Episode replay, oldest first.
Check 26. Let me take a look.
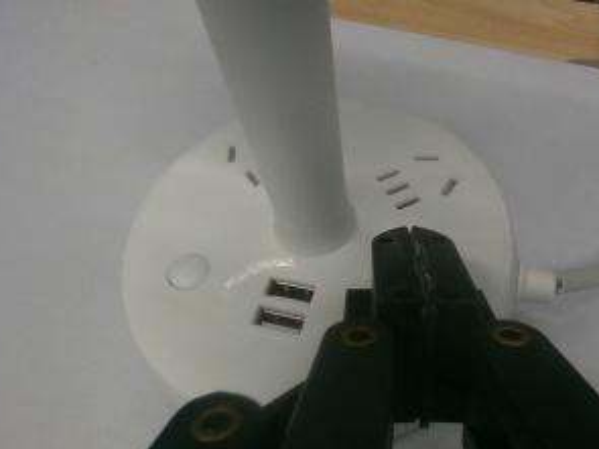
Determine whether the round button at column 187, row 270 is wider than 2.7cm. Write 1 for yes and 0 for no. 0
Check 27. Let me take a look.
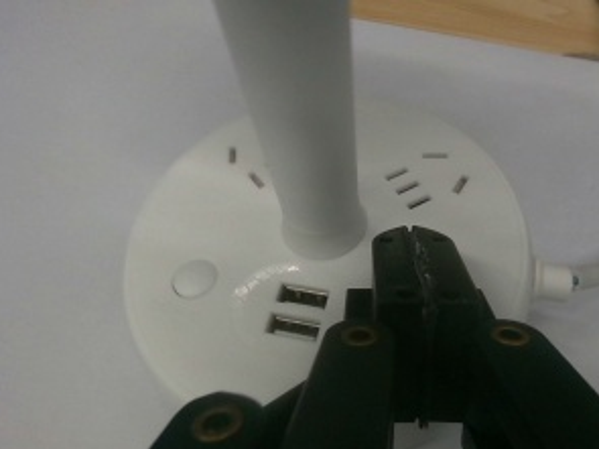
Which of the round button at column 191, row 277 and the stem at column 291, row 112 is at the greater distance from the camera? That's the round button.
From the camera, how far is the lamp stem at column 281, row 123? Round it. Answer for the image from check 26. It's 9cm away.
